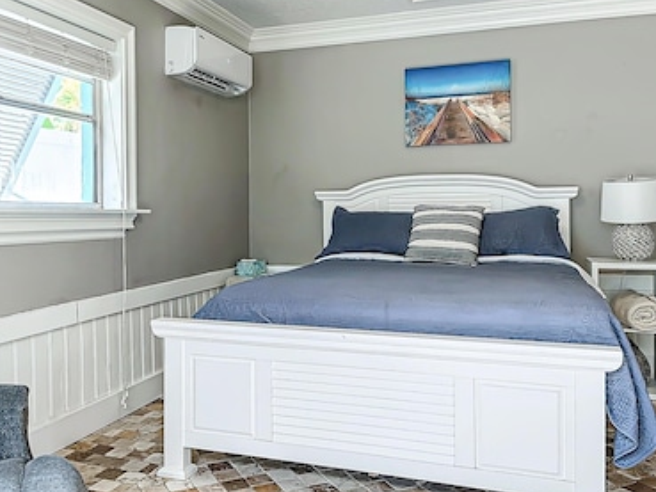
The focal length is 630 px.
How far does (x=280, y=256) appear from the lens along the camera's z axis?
189 inches

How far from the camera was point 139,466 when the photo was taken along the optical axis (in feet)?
8.73

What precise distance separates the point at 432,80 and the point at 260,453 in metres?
2.89

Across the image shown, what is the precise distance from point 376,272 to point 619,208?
1.64m

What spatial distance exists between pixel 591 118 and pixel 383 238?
1.56 m

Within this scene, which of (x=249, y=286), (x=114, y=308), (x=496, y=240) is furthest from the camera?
(x=496, y=240)

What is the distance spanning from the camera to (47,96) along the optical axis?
2.82 meters

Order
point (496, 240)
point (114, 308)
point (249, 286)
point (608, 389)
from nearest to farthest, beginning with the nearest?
point (608, 389) → point (249, 286) → point (114, 308) → point (496, 240)

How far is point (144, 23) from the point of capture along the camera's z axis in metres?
3.41

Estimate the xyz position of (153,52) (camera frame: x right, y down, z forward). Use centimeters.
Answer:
(-99, -110, 350)

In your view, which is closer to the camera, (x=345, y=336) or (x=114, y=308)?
(x=345, y=336)

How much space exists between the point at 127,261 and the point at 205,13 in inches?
68.7

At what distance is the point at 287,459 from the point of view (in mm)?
2440

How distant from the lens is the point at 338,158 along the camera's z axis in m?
4.63

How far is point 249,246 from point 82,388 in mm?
2043

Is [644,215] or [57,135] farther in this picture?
[644,215]

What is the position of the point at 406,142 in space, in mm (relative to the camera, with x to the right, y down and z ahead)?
(538, -724, 4468)

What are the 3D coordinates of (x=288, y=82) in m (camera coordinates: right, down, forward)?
(-0.30, -1.22, 4.70)

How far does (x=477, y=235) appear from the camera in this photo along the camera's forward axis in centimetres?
382

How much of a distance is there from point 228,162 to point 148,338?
1468mm

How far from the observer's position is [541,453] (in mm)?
2170

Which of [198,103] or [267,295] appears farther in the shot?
[198,103]

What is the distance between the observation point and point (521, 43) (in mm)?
4233
